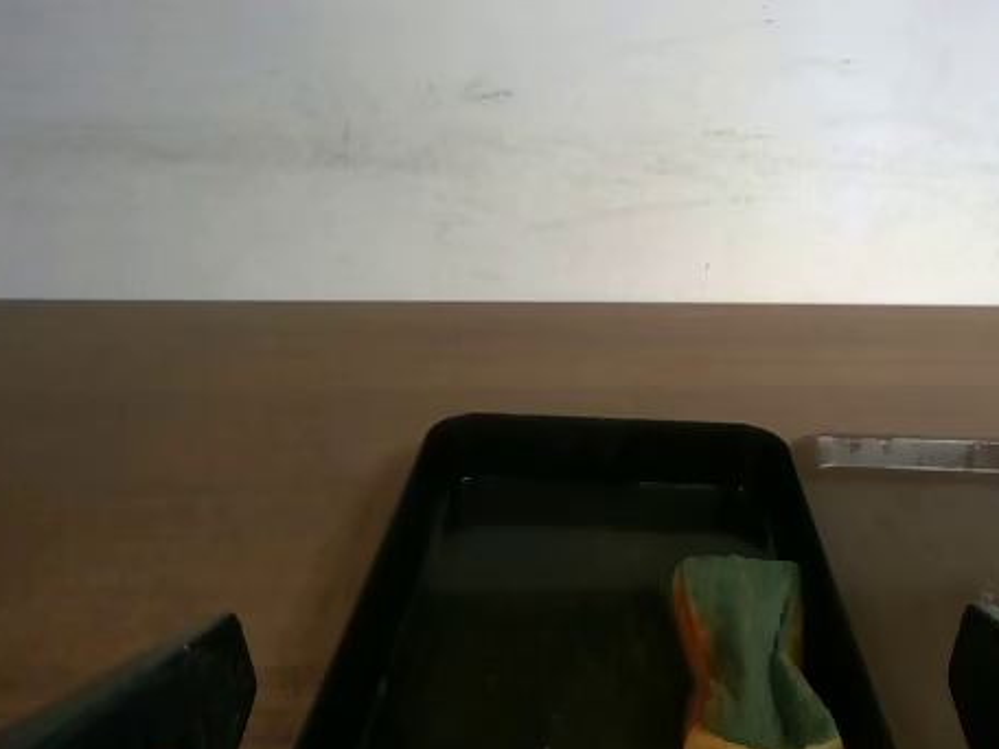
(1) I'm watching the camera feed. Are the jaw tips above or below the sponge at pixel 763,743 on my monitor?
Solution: above
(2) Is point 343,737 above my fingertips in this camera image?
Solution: no
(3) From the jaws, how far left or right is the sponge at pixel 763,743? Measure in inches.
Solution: 2 right
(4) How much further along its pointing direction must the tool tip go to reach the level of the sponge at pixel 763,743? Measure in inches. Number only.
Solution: 4
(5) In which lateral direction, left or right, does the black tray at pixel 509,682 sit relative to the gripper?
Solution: left
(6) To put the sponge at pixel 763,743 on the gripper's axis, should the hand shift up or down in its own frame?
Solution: down
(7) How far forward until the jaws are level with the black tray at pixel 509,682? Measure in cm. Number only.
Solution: 14
